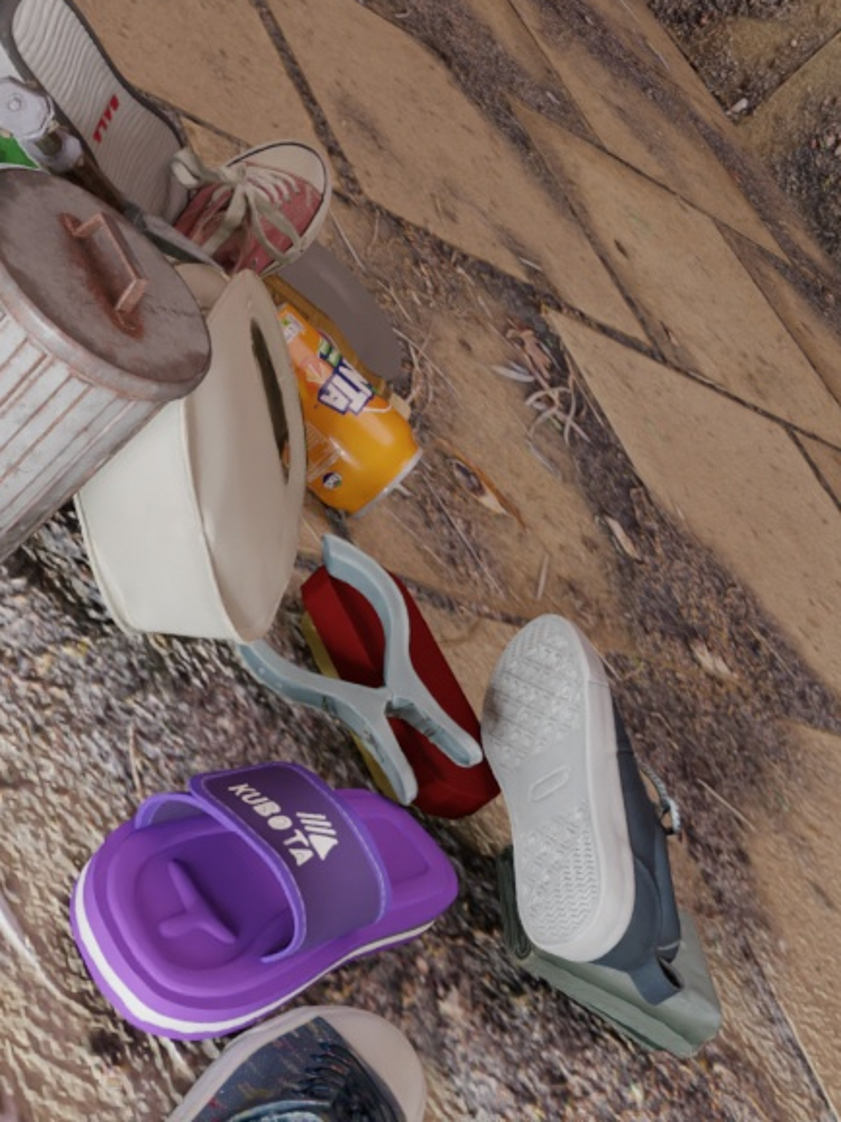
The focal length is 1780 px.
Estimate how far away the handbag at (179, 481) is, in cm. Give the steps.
Edge pixels: (213, 267), (160, 635)
Real size across the line of sight ~ 20.4 cm
Size in the image = sqrt((213 - 160)**2 + (635 - 267)**2) = 372 px
Depth = focal length * real size / size in the image = 1780 * 20.4 / 372 = 97.6 cm
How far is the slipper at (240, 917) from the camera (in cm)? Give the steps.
Edge pixels: (93, 983), (410, 812)
Real size across the line of sight ~ 17.3 cm
Size in the image = sqrt((410 - 93)**2 + (983 - 812)**2) = 360 px
Depth = focal length * real size / size in the image = 1780 * 17.3 / 360 = 85.5 cm
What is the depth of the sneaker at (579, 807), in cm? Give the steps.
Edge pixels: (572, 621), (651, 1000)
Real size across the line of sight ~ 21.8 cm
Size in the image = sqrt((651 - 572)**2 + (1000 - 621)**2) = 387 px
Depth = focal length * real size / size in the image = 1780 * 21.8 / 387 = 100.3 cm
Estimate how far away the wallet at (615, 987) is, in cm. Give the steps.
Edge pixels: (502, 925), (719, 1000)
Real size across the line of sight ~ 13.3 cm
Size in the image = sqrt((719 - 502)**2 + (1000 - 925)**2) = 230 px
Depth = focal length * real size / size in the image = 1780 * 13.3 / 230 = 102.9 cm
